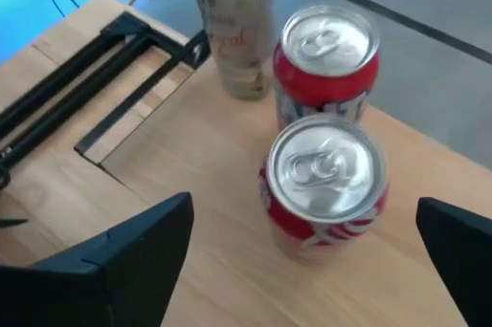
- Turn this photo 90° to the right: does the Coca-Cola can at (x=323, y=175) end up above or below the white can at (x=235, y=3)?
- Below
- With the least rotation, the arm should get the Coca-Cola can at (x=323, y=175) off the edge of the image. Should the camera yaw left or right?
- Left
